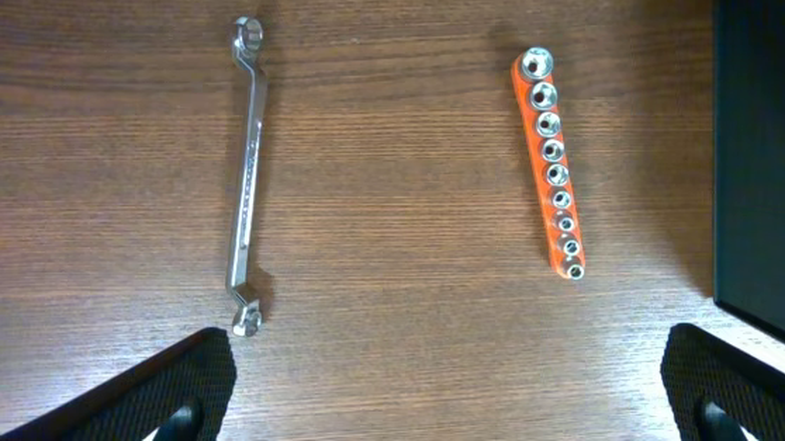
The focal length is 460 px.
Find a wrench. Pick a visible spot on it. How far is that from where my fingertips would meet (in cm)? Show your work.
Where the fingertips would meet: pixel (446, 350), depth ≈ 9.5 cm
Wrench: pixel (248, 27), depth ≈ 22.6 cm
Forward = object depth - fingertip depth = 22.6 - 9.5 = 13.1 cm
Right of the fingertips ≈ -10.0 cm
Down from the fingertips ≈ -11.4 cm
Distance = √(forward² + right² + down²) = √(13.1² + (-10.0)² + (-11.4)²) = 20.0 cm
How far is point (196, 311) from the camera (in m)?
0.25
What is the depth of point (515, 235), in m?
0.25
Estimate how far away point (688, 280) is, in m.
0.26
